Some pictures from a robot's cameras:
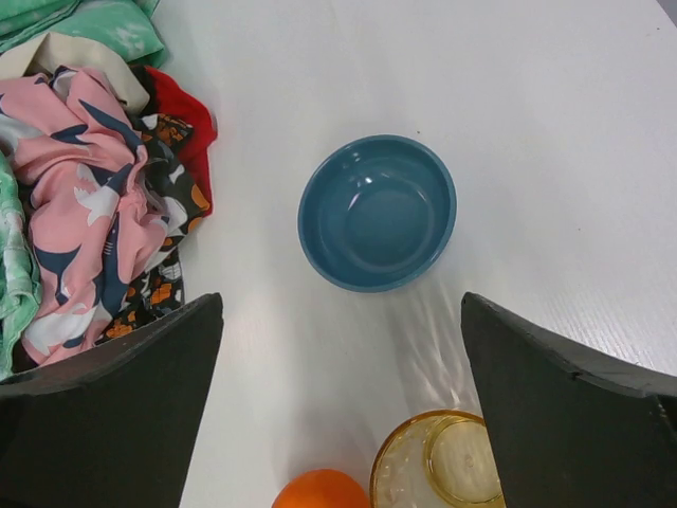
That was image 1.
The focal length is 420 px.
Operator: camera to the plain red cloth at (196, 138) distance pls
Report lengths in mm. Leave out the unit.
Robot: 437
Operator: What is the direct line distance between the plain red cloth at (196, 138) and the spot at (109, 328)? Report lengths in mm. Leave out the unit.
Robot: 211
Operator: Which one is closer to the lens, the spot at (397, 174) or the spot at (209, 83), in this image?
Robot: spot at (397, 174)
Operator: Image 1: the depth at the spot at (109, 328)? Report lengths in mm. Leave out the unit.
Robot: 365
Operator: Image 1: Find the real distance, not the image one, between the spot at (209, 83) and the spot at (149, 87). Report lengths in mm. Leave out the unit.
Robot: 67
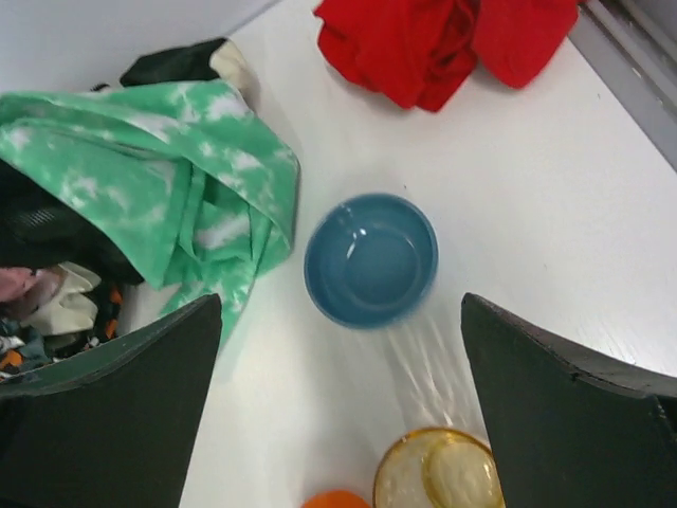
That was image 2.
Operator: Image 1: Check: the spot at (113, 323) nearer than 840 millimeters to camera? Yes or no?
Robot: yes
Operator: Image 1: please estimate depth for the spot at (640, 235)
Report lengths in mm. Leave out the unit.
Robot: 277
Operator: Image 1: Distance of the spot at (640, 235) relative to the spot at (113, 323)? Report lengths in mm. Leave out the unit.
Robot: 427
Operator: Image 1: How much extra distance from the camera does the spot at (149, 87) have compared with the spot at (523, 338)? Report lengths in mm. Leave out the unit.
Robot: 357
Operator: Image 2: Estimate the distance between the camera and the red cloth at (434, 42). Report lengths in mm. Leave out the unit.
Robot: 384
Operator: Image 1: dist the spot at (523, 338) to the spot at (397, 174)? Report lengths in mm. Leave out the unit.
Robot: 253
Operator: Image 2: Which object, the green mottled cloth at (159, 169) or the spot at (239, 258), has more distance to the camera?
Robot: spot at (239, 258)
